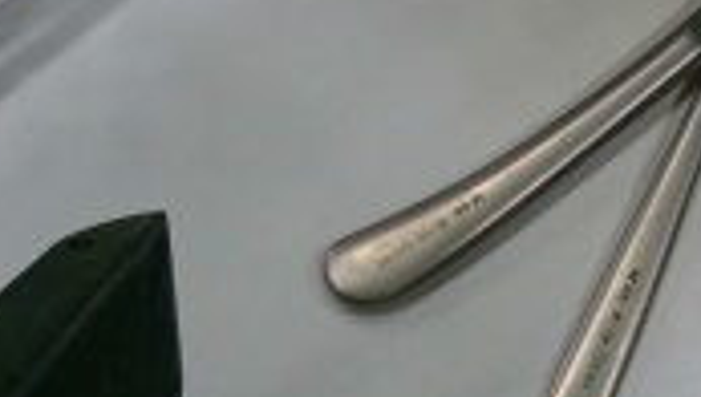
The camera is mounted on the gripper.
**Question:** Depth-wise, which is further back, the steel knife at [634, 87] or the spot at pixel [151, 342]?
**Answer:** The steel knife at [634, 87]

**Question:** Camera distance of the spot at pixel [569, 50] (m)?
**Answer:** 0.220 m

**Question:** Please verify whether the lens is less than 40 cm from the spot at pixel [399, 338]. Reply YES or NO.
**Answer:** YES

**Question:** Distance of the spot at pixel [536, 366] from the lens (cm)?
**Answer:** 18.7 cm

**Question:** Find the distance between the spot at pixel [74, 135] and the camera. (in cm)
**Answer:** 21.5 cm

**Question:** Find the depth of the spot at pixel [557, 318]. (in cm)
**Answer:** 19.1 cm

